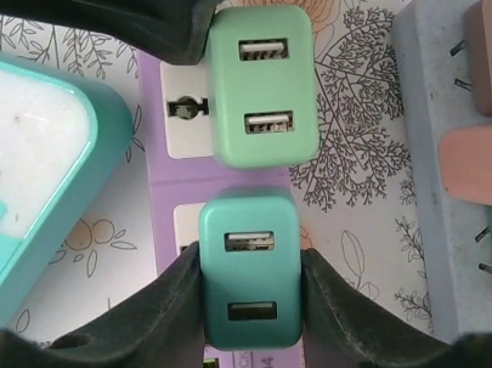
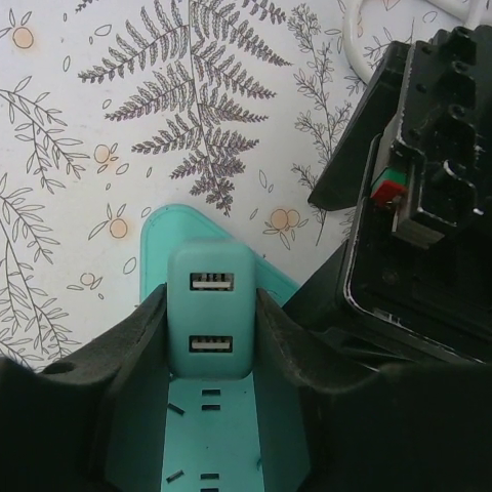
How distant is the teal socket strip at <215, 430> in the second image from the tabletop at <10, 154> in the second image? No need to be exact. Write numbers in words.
six inches
